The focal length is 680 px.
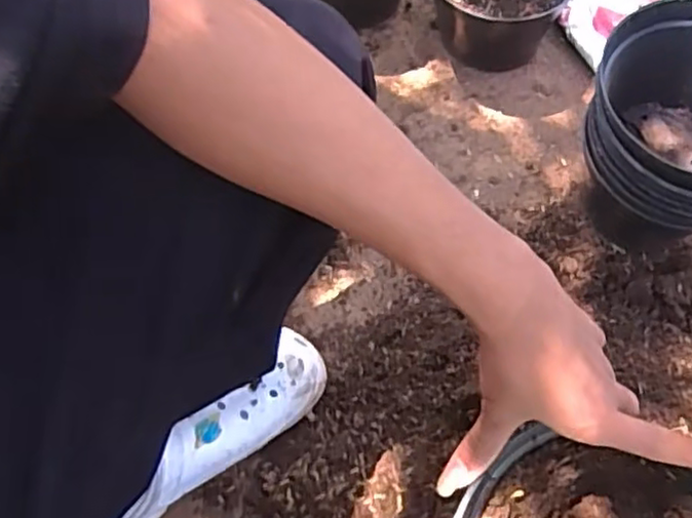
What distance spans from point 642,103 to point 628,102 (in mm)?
13

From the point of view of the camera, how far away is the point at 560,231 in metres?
0.699

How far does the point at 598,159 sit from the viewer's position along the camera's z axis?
1.835ft

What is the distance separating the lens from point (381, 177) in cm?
31.5

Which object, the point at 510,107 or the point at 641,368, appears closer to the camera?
the point at 641,368

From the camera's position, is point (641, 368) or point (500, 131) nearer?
point (641, 368)

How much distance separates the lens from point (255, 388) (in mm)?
638

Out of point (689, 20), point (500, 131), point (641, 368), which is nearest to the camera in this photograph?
point (689, 20)

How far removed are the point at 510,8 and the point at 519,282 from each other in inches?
18.13

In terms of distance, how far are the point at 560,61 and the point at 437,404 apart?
440 mm

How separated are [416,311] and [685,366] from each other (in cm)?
26.0

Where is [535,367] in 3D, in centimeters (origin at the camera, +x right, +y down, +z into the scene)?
(10.0, 5.6, 34.9)

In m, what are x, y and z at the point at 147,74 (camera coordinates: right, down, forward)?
(-0.079, -0.077, 0.292)

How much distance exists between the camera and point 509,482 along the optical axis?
44.0 centimetres

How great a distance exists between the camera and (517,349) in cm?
34.4

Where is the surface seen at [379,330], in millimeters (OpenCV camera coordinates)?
(37, 68, 686)

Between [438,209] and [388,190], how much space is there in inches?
1.14

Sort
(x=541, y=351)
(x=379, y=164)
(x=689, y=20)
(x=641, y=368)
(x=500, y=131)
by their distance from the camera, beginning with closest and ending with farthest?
(x=379, y=164) → (x=541, y=351) → (x=689, y=20) → (x=641, y=368) → (x=500, y=131)

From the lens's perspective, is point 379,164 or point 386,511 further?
point 386,511

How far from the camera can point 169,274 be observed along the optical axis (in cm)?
38.1

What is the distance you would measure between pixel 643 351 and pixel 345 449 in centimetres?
28.3

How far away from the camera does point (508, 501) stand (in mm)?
439

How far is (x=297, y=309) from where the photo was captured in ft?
2.328
